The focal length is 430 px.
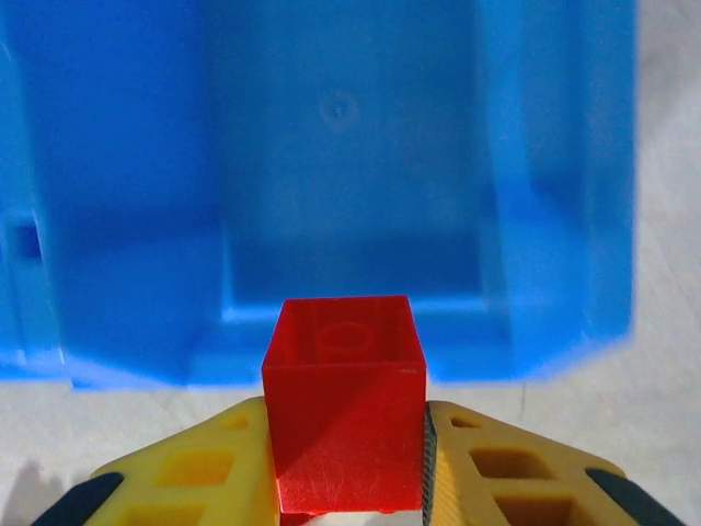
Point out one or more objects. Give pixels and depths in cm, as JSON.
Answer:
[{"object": "small red brick", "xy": [345, 400], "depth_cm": 8.1}]

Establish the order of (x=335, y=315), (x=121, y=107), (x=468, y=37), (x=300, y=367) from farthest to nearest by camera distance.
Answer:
(x=468, y=37), (x=121, y=107), (x=335, y=315), (x=300, y=367)

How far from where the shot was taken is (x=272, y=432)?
0.265 ft

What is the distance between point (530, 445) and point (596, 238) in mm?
50

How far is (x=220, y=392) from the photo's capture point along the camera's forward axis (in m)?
0.235

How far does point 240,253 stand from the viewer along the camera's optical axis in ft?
0.713

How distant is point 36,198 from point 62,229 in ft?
0.033

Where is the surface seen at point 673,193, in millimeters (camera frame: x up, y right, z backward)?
(32, 148, -193)

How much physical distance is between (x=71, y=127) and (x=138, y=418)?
7.13 inches

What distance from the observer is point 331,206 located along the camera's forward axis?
0.209 metres

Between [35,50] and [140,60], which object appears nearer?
[35,50]

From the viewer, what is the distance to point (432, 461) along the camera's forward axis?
7.3 cm

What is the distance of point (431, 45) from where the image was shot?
0.193 meters

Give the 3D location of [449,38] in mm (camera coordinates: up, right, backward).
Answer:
(101, 47, -192)

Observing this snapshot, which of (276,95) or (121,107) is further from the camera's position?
(276,95)

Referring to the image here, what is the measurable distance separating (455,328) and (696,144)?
0.135m

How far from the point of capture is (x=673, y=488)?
213mm

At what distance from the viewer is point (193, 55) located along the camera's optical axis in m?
0.194
